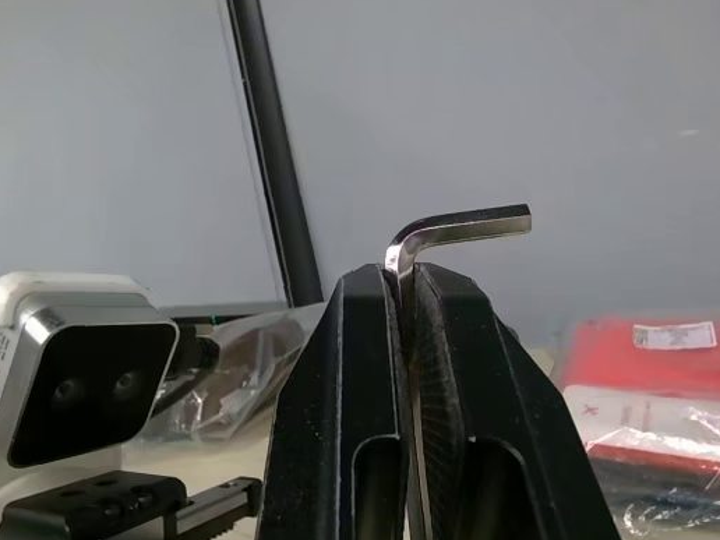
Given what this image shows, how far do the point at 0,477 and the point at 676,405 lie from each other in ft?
1.226

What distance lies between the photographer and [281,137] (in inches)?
36.94

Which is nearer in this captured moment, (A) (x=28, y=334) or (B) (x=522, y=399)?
(B) (x=522, y=399)

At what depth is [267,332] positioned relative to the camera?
65.1 centimetres

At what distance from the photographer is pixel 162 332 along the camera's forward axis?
16.4cm

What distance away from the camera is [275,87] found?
0.912 m

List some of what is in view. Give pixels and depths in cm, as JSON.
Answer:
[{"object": "thin L-shaped grey metal rod", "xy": [459, 226], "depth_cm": 10.3}]

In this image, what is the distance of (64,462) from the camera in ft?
0.503

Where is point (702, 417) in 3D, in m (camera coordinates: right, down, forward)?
(0.214, 0.092, 0.347)

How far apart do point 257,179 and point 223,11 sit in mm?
289

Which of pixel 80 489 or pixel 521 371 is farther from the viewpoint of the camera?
pixel 80 489

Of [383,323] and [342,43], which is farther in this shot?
[342,43]

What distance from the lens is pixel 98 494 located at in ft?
0.471

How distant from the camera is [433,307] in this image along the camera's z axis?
79 mm

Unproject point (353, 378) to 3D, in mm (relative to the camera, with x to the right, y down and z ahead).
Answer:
(-1, 13, 65)

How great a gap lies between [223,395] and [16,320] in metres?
0.468

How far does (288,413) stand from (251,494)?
5.48 inches

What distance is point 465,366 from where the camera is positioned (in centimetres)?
6.7
